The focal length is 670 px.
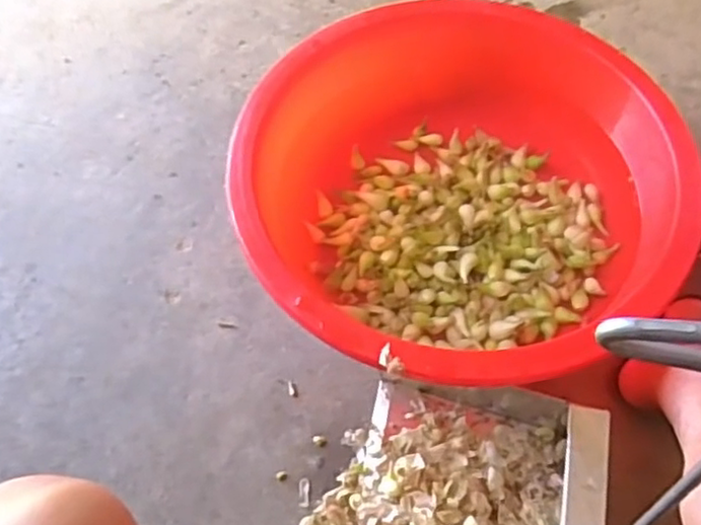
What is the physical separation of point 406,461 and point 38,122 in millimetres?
749

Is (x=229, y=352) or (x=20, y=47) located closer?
(x=229, y=352)

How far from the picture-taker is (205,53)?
1.112 meters

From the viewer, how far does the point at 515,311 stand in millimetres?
831

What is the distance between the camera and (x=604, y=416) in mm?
686

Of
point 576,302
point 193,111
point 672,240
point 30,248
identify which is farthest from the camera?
point 193,111

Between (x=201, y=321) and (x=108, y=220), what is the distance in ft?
0.693

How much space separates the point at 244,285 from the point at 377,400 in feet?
0.772

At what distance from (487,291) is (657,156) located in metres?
0.276

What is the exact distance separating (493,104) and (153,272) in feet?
1.723

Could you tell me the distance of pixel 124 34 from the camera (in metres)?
1.120

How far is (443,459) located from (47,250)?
1.942 feet

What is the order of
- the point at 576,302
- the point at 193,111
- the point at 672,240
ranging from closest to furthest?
the point at 672,240
the point at 576,302
the point at 193,111

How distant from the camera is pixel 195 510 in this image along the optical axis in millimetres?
768

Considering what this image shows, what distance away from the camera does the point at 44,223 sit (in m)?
0.949

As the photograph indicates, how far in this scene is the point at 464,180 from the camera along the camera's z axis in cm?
92.6

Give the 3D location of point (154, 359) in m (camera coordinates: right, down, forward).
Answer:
(-0.242, 0.120, 0.851)

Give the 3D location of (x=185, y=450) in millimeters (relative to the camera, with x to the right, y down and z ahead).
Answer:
(-194, 222, 808)

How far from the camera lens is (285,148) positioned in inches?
35.07

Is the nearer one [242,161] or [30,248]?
[242,161]

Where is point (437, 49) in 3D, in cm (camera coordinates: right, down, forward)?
(12.2, -29.8, 93.4)

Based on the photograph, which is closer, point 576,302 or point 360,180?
point 576,302

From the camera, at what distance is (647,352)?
256mm
